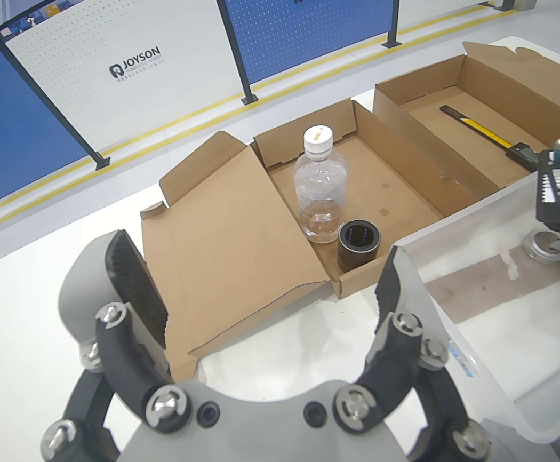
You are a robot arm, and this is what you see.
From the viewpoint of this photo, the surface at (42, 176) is 2.097 m away.
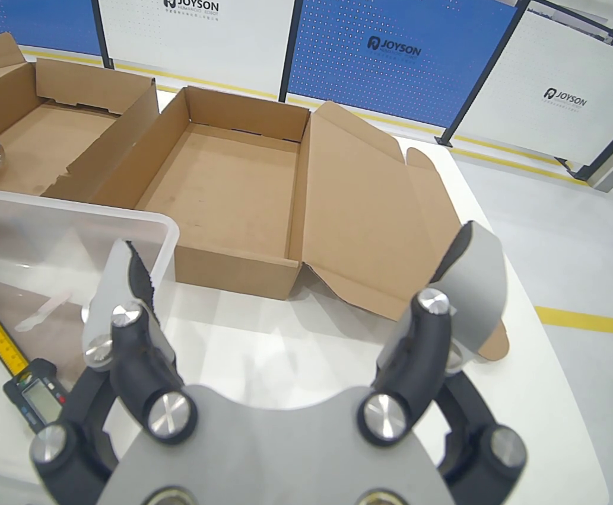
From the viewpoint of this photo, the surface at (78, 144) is 0.375 m away.
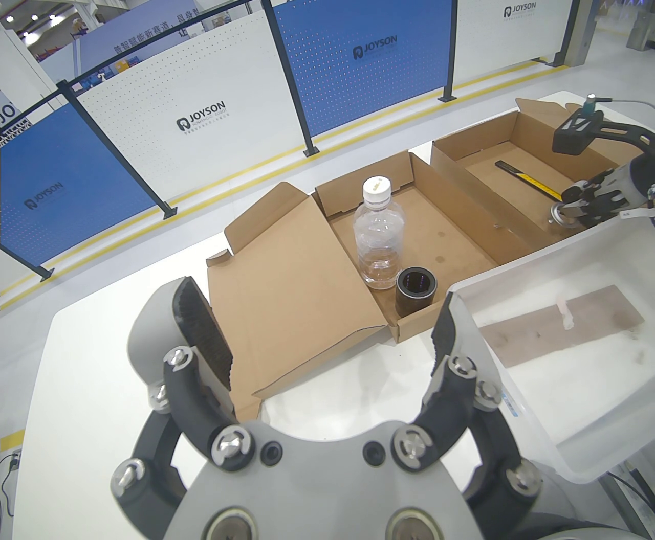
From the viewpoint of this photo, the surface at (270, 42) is 1.659 m away.
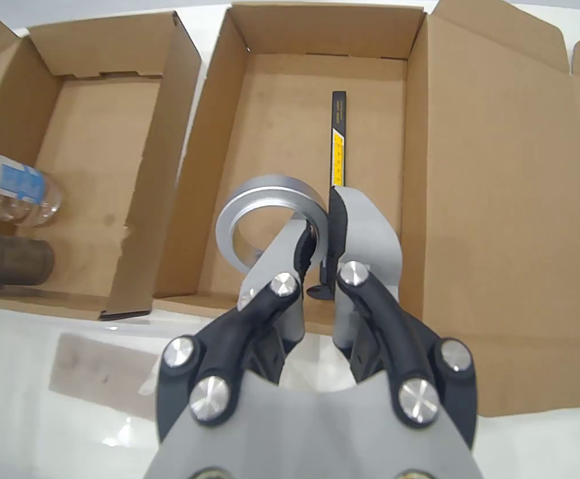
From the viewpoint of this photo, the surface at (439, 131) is 0.218 m away.
